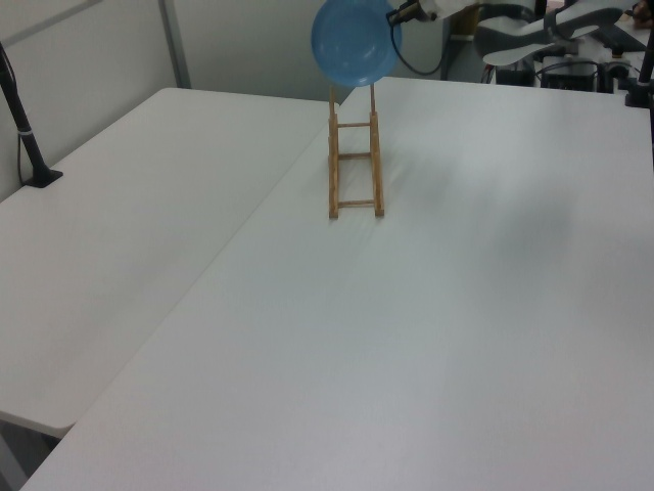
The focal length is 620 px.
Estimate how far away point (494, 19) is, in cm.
108.6
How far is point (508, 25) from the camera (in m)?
1.075
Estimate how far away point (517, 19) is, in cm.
107.7
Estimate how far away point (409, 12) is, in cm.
122.2
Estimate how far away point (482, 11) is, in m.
1.107
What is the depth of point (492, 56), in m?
1.109
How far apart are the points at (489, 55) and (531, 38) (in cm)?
8.3
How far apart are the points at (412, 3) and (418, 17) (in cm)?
3.0
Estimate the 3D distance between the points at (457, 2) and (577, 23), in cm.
21.0
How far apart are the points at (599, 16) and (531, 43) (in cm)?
11.8
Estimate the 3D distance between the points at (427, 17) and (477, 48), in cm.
13.9
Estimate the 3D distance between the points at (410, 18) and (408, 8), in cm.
4.5
